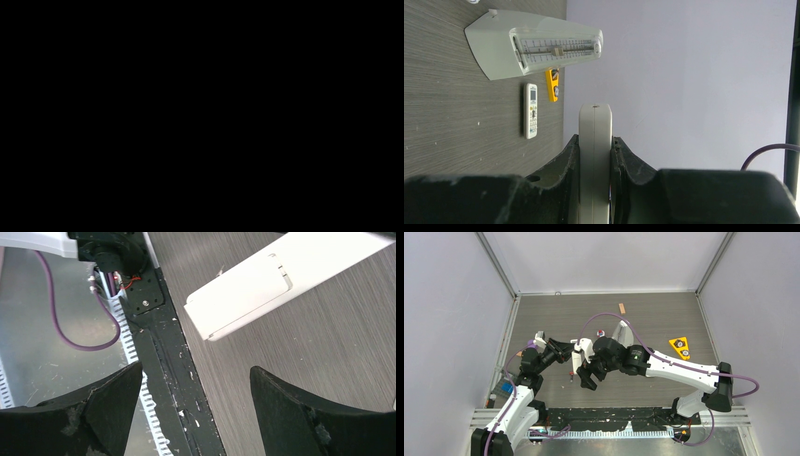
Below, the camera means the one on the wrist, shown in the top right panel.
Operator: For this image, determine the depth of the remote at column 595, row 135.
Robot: 11.4 centimetres
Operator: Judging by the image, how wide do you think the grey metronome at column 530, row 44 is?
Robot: 10.0 centimetres
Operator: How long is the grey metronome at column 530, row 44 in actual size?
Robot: 20.2 centimetres
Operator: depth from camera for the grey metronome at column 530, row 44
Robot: 32.3 centimetres
